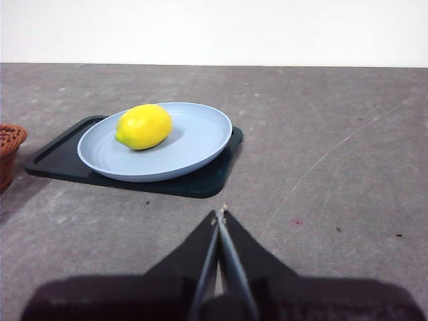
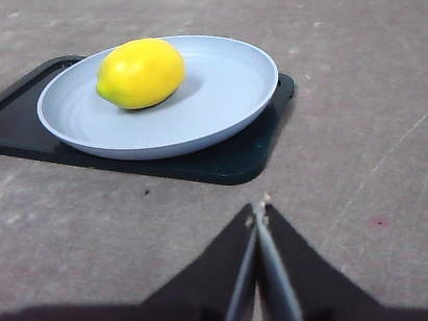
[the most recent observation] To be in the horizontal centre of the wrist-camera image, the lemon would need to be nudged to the right.
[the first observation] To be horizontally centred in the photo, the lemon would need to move right.
